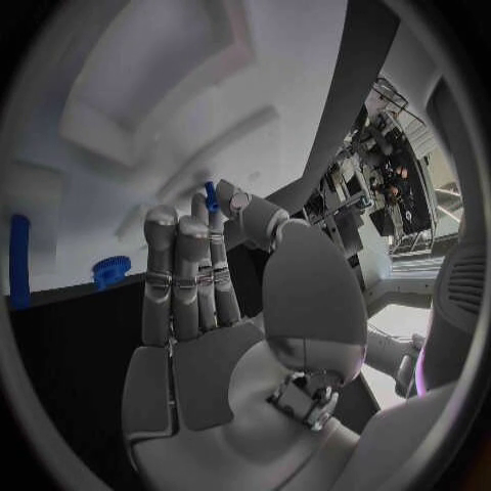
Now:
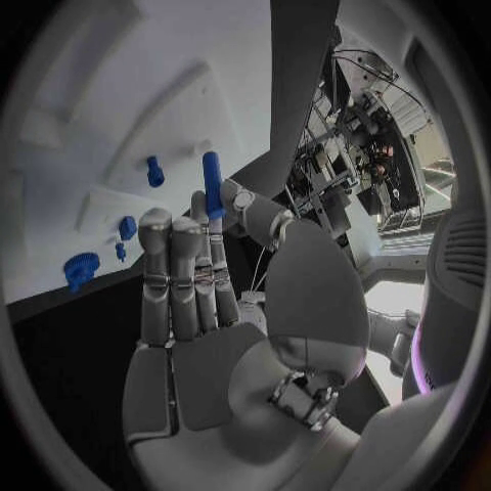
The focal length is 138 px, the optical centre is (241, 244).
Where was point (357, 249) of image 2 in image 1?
[367, 270]
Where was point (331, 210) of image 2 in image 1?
[345, 230]
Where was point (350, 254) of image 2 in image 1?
[360, 274]
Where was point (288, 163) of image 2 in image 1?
[312, 186]
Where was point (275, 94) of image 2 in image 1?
[317, 133]
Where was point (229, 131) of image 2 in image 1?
[276, 162]
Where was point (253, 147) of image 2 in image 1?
[288, 175]
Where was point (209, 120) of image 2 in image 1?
[264, 153]
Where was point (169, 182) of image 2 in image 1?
hidden
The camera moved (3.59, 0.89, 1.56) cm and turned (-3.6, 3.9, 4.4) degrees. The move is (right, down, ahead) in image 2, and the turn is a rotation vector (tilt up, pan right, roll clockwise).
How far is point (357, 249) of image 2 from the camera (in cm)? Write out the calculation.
Same point in image 1: (367, 270)
Lens distortion: too large to triangulate
Depth by eye ≈ 284.7 cm
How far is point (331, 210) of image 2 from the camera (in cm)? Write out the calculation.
Same point in image 1: (345, 230)
Lens distortion: too large to triangulate
Depth by eye ≈ 110.1 cm
